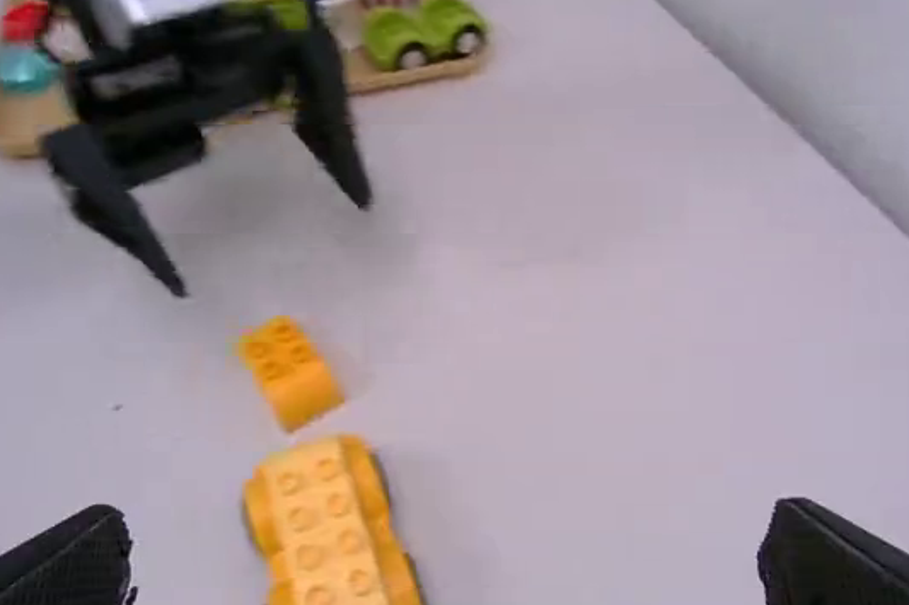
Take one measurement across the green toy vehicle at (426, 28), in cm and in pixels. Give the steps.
Actual size ~ 9.2 cm
Edge pixels: (363, 42), (480, 17)
Size in the image = sqrt((480 - 363)**2 + (42 - 17)**2) = 120 px
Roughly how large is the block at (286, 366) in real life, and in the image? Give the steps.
Actual size ~ 5.5 cm
Edge pixels: (263, 326), (316, 417)
Size in the image = sqrt((316 - 263)**2 + (417 - 326)**2) = 105 px
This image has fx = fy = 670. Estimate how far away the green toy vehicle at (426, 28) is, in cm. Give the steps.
Depth = focal length * actual size / size in the image = 670 * 9.2 / 120 = 51.4 cm
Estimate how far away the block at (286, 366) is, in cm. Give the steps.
Depth = focal length * actual size / size in the image = 670 * 5.5 / 105 = 35.1 cm
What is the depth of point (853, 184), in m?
0.467
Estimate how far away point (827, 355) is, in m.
0.356
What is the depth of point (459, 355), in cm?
35.8
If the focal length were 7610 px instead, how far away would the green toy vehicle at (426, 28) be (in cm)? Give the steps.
Depth = focal length * actual size / size in the image = 7610 * 9.2 / 120 = 583.4 cm
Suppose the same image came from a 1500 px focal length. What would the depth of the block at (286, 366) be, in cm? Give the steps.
Depth = focal length * actual size / size in the image = 1500 * 5.5 / 105 = 78.6 cm
